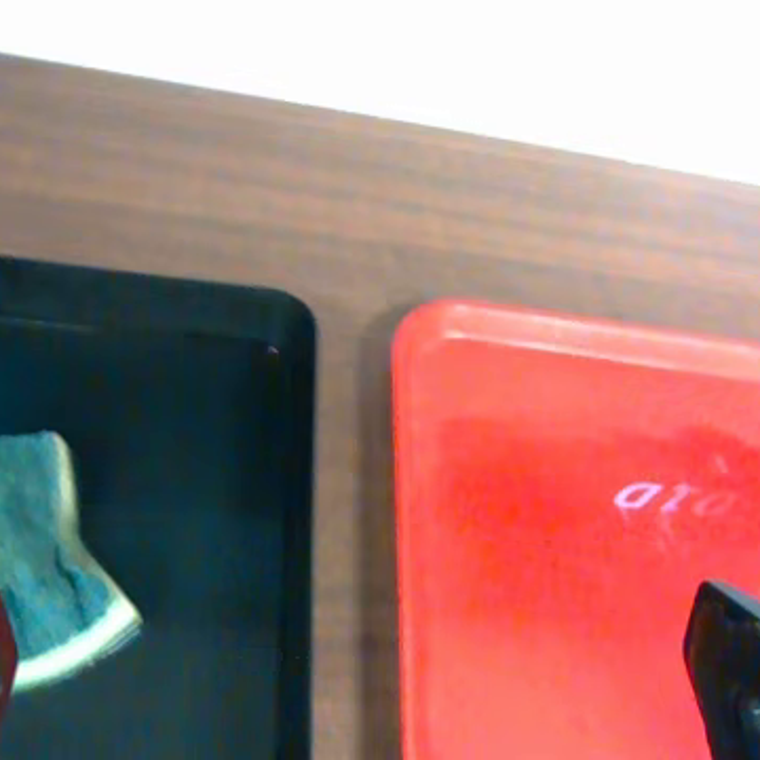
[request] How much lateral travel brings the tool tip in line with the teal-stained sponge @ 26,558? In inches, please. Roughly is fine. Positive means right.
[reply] -5
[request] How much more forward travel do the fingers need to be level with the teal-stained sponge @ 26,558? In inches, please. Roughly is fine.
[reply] 5
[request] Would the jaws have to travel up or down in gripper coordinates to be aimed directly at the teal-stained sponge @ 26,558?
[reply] down
